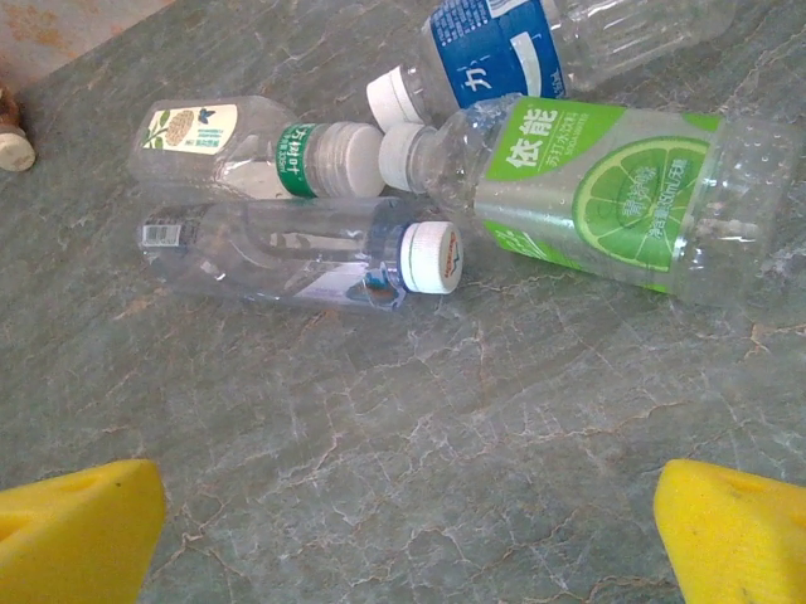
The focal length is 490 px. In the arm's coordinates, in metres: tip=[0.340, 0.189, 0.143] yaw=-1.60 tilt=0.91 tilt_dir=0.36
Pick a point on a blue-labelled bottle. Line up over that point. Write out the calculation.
Blue-labelled bottle: at (331, 252)
Spot straight below the gripper: (547, 484)
Error right in the picture ~ -0.074 m
Error up in the picture ~ 0.097 m
Picture right, in the arm's axes = (cos(yaw), sin(yaw)) = (cos(-1.60), sin(-1.60)) = (-0.029, -1.000)
Picture up, in the arm's axes = (-sin(yaw), cos(yaw)) = (1.000, -0.029)
Move = error right * picture right + error up * picture up = -0.074 * (-0.029, -1.000) + 0.097 * (1.000, -0.029) = (0.099, 0.071) m
Goal = tip + move = (0.340, 0.189) + (0.099, 0.071) = (0.439, 0.260) m
Length of the move = sqrt(0.099**2 + 0.071**2) = 0.122 m
Lined up before moving (within 0.02 m)? 0.122 >= 0.02, so no
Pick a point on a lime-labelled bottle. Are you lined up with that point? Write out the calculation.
Lime-labelled bottle: at (656, 200)
Spot straight below the gripper: (547, 484)
Error right in the picture ~ 0.056 m
Error up in the picture ~ 0.086 m
Picture right, in the arm's axes = (cos(yaw), sin(yaw)) = (cos(-1.60), sin(-1.60)) = (-0.029, -1.000)
Picture up, in the arm's axes = (-sin(yaw), cos(yaw)) = (1.000, -0.029)
Move = error right * picture right + error up * picture up = 0.056 * (-0.029, -1.000) + 0.086 * (1.000, -0.029) = (0.084, -0.058) m
Goal = tip + move = (0.340, 0.189) + (0.084, -0.058) = (0.424, 0.131) m
Length of the move = sqrt(0.084**2 + (-0.058)**2) = 0.102 m
Lined up (within 0.02 m)? 0.102 >= 0.02, so no
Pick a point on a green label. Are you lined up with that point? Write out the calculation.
Green label: at (292, 145)
Spot straight below the gripper: (547, 484)
Error right in the picture ~ -0.101 m
Error up in the picture ~ 0.164 m
Picture right, in the arm's axes = (cos(yaw), sin(yaw)) = (cos(-1.60), sin(-1.60)) = (-0.029, -1.000)
Picture up, in the arm's axes = (-sin(yaw), cos(yaw)) = (1.000, -0.029)
Move = error right * picture right + error up * picture up = -0.101 * (-0.029, -1.000) + 0.164 * (1.000, -0.029) = (0.167, 0.096) m
Goal = tip + move = (0.340, 0.189) + (0.167, 0.096) = (0.507, 0.285) m
Length of the move = sqrt(0.167**2 + 0.096**2) = 0.193 m
Lined up (within 0.02 m)? 0.193 >= 0.02, so no
